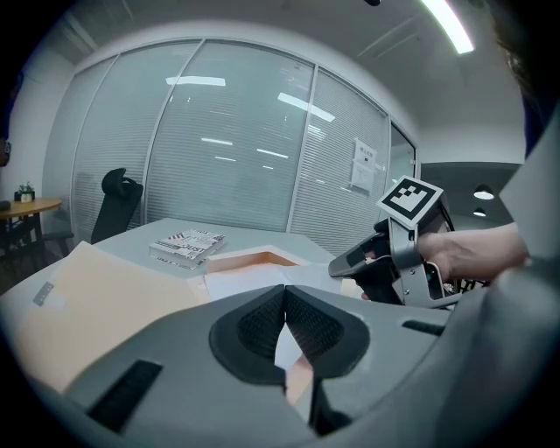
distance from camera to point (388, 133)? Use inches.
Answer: 45.7 inches
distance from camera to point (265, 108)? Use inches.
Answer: 31.0 inches
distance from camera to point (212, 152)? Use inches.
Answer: 29.9 inches
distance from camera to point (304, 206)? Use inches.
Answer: 39.8 inches
